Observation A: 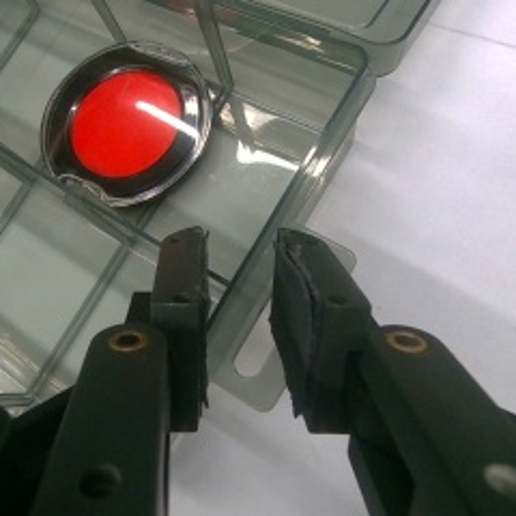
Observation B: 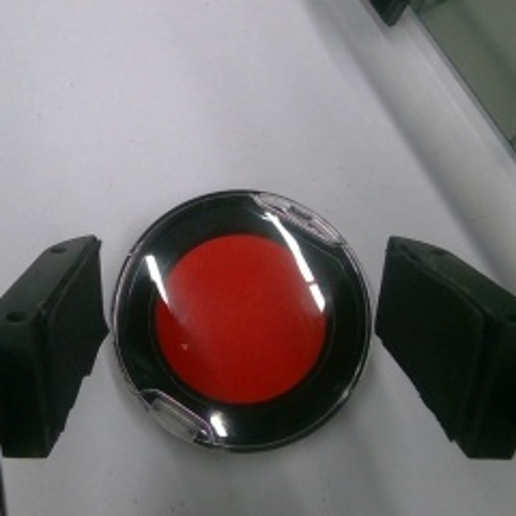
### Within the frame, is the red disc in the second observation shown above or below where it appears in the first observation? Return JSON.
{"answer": "below"}

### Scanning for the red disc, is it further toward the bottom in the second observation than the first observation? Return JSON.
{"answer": "yes"}

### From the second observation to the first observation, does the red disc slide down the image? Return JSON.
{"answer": "no"}

